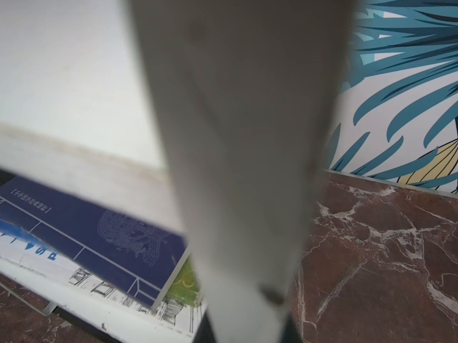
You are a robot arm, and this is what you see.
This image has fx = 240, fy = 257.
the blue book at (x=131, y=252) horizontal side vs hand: left
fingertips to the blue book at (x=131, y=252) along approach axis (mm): 59
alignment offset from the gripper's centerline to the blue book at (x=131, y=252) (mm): 83 to the left, then 55 down
